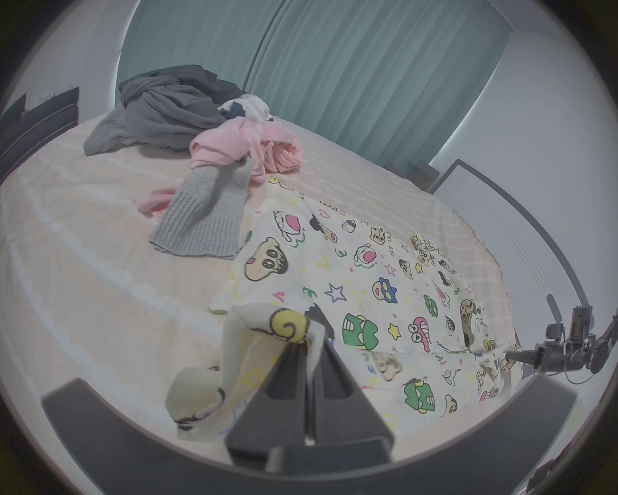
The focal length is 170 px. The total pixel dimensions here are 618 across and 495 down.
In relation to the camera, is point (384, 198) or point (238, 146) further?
point (384, 198)

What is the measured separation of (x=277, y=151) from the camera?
0.296 meters

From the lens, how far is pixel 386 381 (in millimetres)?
127

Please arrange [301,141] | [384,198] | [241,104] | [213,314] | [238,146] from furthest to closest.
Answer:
[301,141] → [384,198] → [241,104] → [238,146] → [213,314]

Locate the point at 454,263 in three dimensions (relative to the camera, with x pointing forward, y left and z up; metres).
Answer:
(0.461, -0.507, -0.053)

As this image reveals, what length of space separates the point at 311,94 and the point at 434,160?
1278 mm

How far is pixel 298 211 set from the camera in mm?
228

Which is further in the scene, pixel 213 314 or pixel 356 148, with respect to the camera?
pixel 356 148

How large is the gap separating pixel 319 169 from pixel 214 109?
324 millimetres

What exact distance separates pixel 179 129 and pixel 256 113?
0.571 ft

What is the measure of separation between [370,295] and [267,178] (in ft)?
0.886

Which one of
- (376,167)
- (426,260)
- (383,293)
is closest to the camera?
(383,293)

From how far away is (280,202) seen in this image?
0.233 meters

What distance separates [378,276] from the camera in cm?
24.1

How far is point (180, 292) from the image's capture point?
121 mm

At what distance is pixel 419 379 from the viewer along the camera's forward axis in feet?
0.455

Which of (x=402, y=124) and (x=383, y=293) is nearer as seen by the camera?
(x=383, y=293)

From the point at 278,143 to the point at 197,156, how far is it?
6.79 inches

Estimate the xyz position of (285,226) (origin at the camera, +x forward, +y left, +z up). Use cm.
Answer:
(20.2, 2.9, 2.7)

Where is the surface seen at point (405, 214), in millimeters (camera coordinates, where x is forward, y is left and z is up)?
(558, -358, 122)

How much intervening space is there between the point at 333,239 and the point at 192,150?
9.10 inches

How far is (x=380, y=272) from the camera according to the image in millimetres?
250

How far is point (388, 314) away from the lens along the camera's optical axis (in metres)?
0.202
